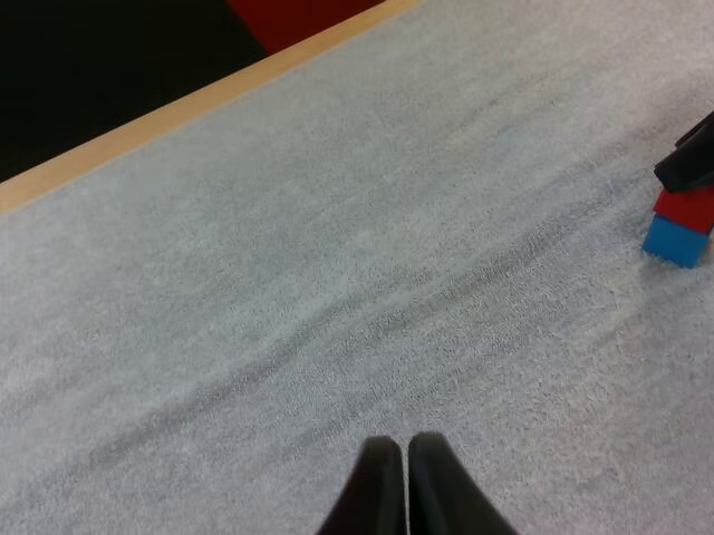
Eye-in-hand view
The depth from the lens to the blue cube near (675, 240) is 50 cm.
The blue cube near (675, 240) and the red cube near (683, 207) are 3 cm apart.
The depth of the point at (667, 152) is 60 cm.
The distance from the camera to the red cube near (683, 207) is 48 cm.
